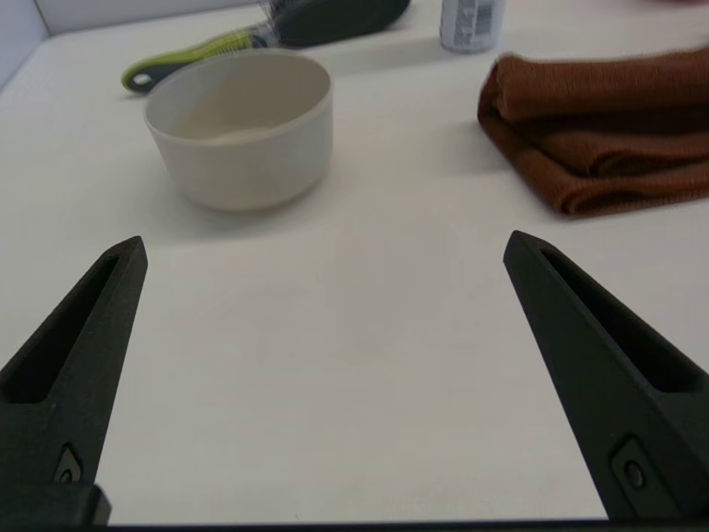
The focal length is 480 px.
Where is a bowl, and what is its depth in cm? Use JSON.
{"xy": [239, 125], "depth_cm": 34.6}
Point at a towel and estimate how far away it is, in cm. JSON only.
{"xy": [621, 125], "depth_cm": 27.1}
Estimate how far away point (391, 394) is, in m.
0.20
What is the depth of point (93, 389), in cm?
8.6
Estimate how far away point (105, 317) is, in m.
0.09
